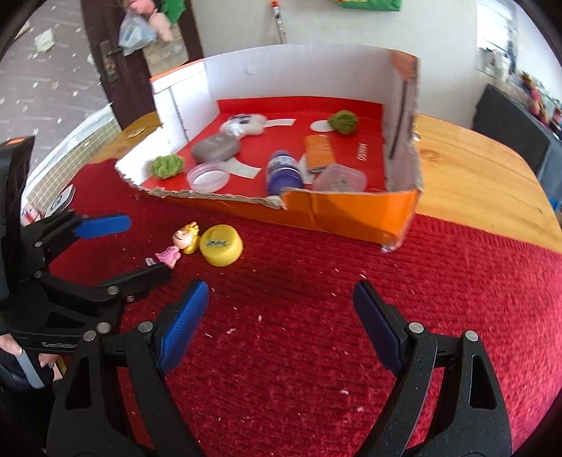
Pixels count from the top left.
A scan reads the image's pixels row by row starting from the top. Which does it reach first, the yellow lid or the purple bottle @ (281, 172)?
the purple bottle
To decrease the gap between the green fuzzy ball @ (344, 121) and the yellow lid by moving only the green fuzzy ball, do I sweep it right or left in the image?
left
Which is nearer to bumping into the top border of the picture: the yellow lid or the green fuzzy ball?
the green fuzzy ball
